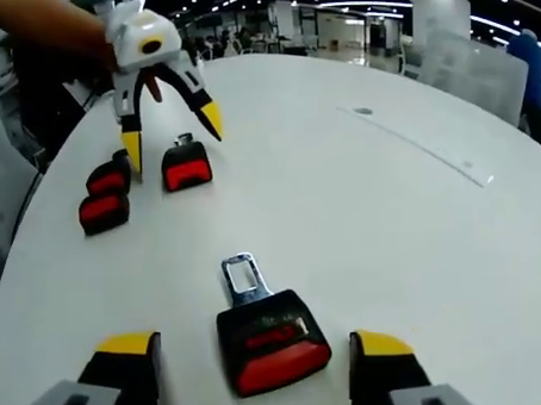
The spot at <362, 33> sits 196.1 in from the camera.
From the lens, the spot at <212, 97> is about 22.3 in away.
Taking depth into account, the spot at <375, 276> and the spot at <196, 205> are 6.6 in apart.
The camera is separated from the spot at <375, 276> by 6.2 in.
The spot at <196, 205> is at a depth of 9.0 in.
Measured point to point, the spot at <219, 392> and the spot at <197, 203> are 6.7 in apart.
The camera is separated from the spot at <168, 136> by 15.0 in.
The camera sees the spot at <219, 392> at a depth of 4.1 in.
